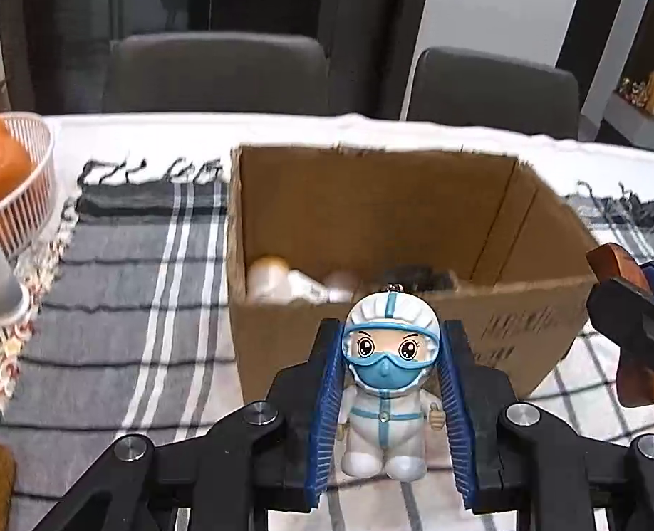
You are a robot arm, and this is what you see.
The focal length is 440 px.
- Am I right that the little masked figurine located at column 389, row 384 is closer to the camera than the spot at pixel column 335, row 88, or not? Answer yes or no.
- Yes
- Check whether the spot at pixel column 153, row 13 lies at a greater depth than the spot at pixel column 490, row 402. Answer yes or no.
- Yes
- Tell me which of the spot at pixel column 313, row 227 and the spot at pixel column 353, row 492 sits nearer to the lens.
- Depth-wise, of the spot at pixel column 313, row 227 and the spot at pixel column 353, row 492, the nearer is the spot at pixel column 353, row 492.
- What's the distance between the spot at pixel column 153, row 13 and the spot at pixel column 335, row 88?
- The estimated distance from the spot at pixel column 335, row 88 to the spot at pixel column 153, row 13 is 31.9 in.
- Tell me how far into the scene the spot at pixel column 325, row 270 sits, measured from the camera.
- From where the picture was taken, the spot at pixel column 325, row 270 is about 15.2 in away.
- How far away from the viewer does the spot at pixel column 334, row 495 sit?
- The z-distance from the camera to the spot at pixel column 334, row 495 is 10.8 in.
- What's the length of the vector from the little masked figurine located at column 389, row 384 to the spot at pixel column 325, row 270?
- The estimated distance from the spot at pixel column 325, row 270 to the little masked figurine located at column 389, row 384 is 11.2 in.
